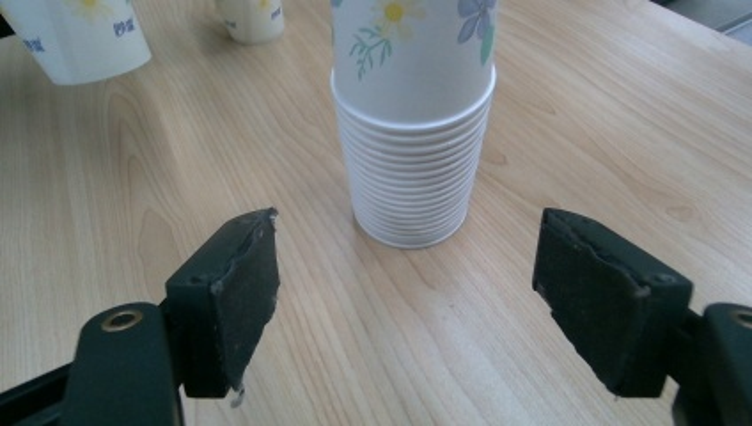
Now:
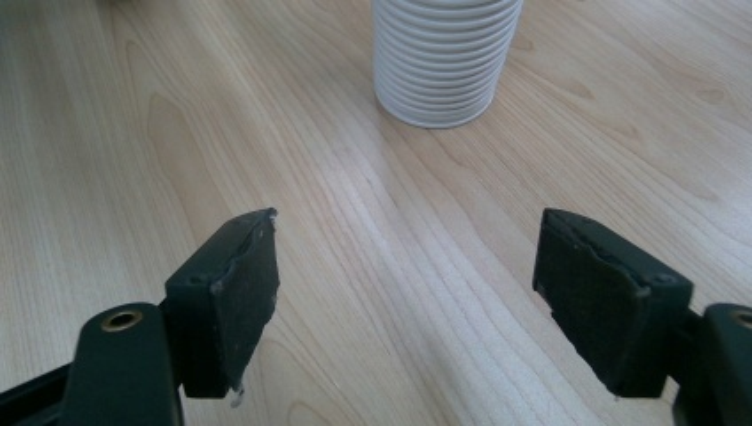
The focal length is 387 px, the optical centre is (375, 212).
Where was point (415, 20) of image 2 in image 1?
[377, 170]
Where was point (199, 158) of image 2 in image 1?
hidden
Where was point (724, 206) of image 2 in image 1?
hidden
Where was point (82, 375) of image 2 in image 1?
on the gripper
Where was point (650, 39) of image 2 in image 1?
[619, 153]
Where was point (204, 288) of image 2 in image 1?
on the gripper
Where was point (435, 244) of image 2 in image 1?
[403, 376]
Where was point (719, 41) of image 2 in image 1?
[685, 155]
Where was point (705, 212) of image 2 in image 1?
hidden
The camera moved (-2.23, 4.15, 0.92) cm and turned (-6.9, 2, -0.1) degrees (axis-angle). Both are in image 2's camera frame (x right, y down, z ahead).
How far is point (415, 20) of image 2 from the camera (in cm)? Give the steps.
In image 1: (377, 170)
Lens distortion: small
With the camera's turn undone = (377, 170) rotated by (6.9, -2, 0.1) degrees = (363, 122)
Shift in y = 122 − 20 = 102 px
Pixels from centre = 122 − 212 = -90 px
Depth = (focal length × move down − pixels from centre × move ahead) ÷ shift = (387 × 4.15 − (-90) × 0.92) ÷ 102 = (1606.05 − (-82.8)) ÷ 102 = 1688.85 ÷ 102 = 16.6 cm
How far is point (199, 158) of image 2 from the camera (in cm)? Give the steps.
In image 1: hidden, so can't triangulate
Estimated depth ≈ 21.6 cm
